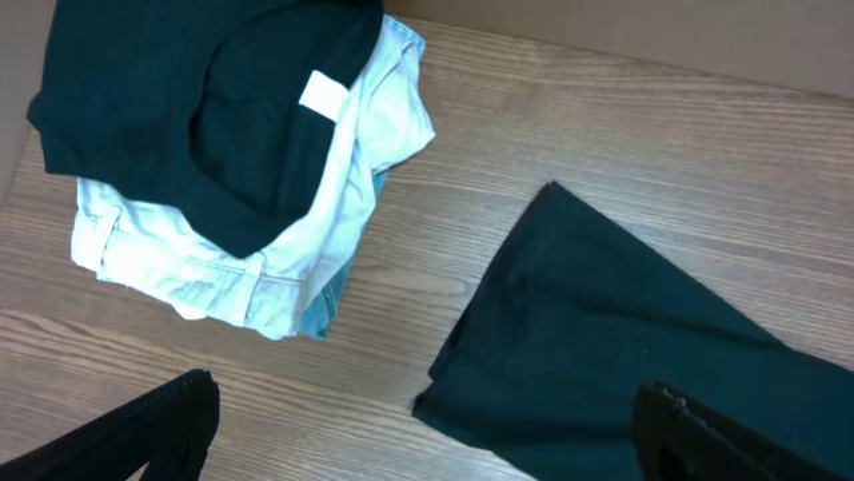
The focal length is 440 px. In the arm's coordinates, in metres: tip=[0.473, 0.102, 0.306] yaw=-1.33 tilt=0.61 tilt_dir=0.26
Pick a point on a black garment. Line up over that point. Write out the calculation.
Black garment: at (170, 118)
Where the gripper would land: (432, 329)
Offset right in the image ~ -0.170 m
Offset up in the image ~ 0.139 m
Image right, in the arm's axes = (cos(yaw), sin(yaw)) = (cos(-1.33), sin(-1.33)) = (0.238, -0.971)
Image up, in the arm's axes = (-sin(yaw), cos(yaw)) = (0.971, 0.238)
Move = offset right * image right + offset up * image up = -0.170 * (0.238, -0.971) + 0.139 * (0.971, 0.238) = (0.095, 0.198) m
Goal = tip + move = (0.473, 0.102) + (0.095, 0.198) = (0.568, 0.300) m
Distance to move = sqrt(0.095**2 + 0.198**2) = 0.220 m
Lined up before the move (within 0.02 m)? 0.220 >= 0.02, so no
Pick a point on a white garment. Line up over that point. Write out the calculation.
White garment: at (138, 245)
Where the gripper would land: (432, 329)
Offset right in the image ~ -0.234 m
Offset up in the image ~ 0.067 m
Image right, in the arm's axes = (cos(yaw), sin(yaw)) = (cos(-1.33), sin(-1.33)) = (0.238, -0.971)
Image up, in the arm's axes = (-sin(yaw), cos(yaw)) = (0.971, 0.238)
Move = offset right * image right + offset up * image up = -0.234 * (0.238, -0.971) + 0.067 * (0.971, 0.238) = (0.009, 0.243) m
Goal = tip + move = (0.473, 0.102) + (0.009, 0.243) = (0.482, 0.345) m
Distance to move = sqrt(0.009**2 + 0.243**2) = 0.243 m
Lined up before the move (within 0.02 m)? 0.243 >= 0.02, so no
